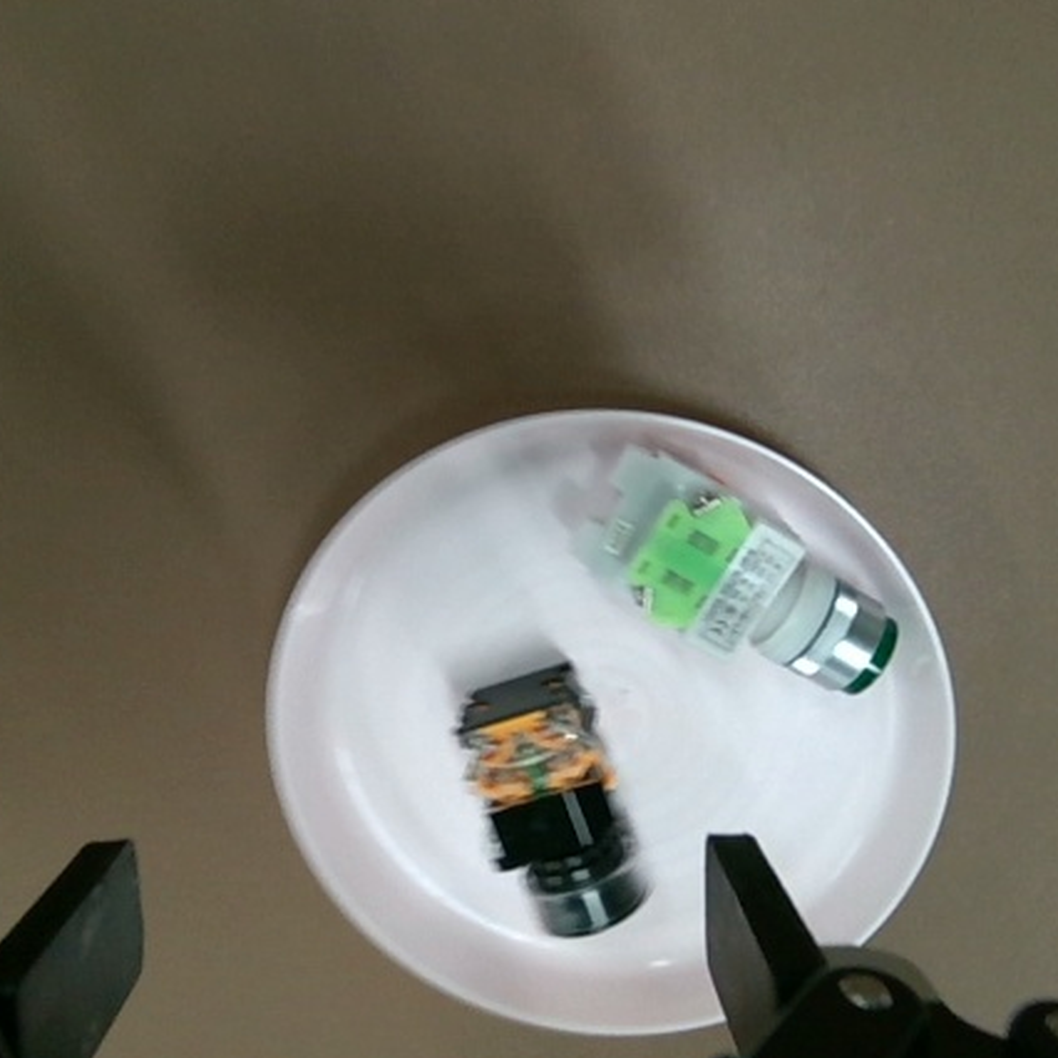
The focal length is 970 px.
What's the switch's width?
The real-world width of the switch is close to 1.4 inches.

If you measured the switch with a tape, what would you get along its longest side?
In real life, the switch is about 2.8 inches long.

Depth reading at the plate?
From the viewpoint of this photo, the plate is 10.9 inches away.

